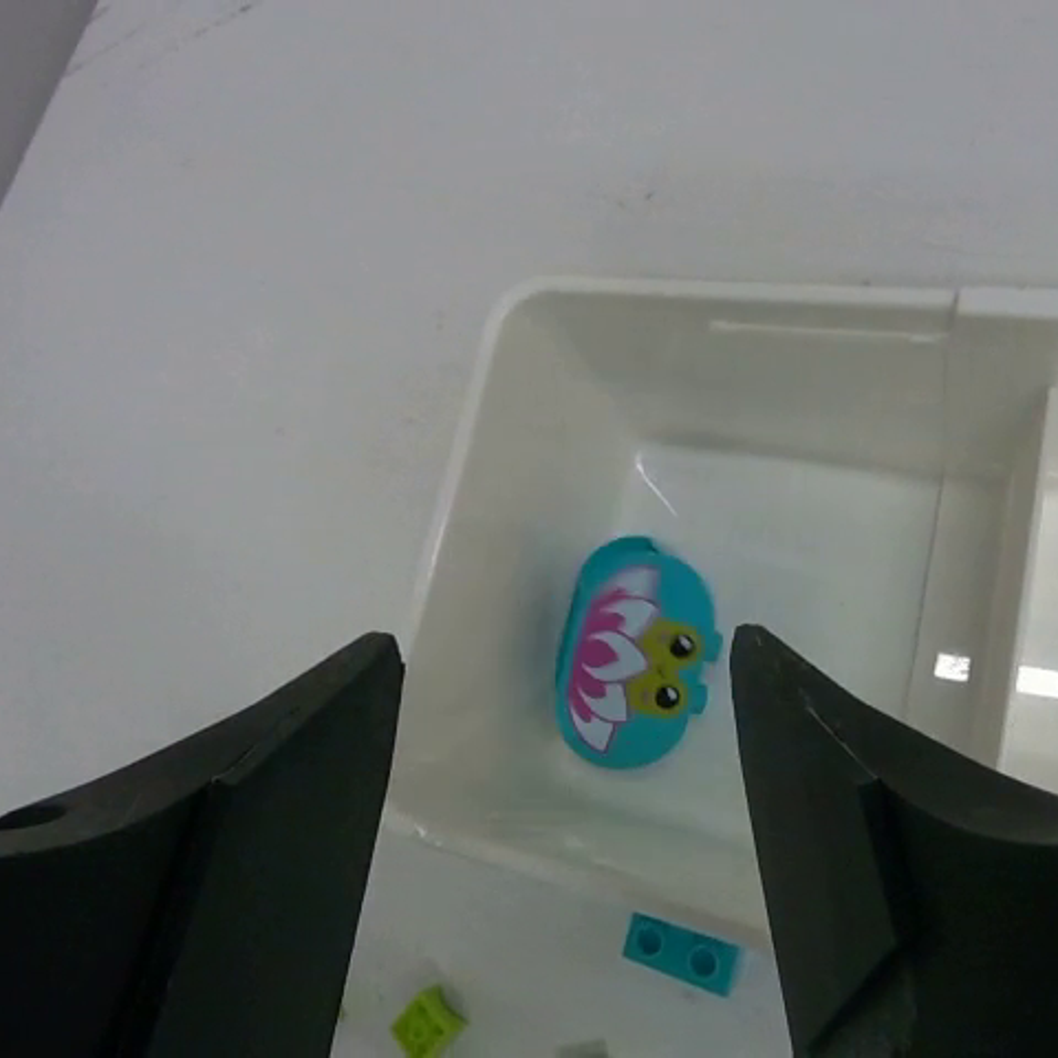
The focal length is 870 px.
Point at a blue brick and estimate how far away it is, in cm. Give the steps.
Pixel: (702, 959)
Edge pixels: (627, 936), (732, 971)
Apparent size = sqrt((732 - 627)**2 + (971 - 936)**2) = 111 px
True size ~ 3.0 cm
Distance = focal length * true size / apparent size = 870 * 3.0 / 111 = 23.5 cm
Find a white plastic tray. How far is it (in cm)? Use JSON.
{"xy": [1010, 505], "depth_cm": 25.0}
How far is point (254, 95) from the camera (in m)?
0.425
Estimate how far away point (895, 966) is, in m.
0.069
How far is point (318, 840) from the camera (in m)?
0.105
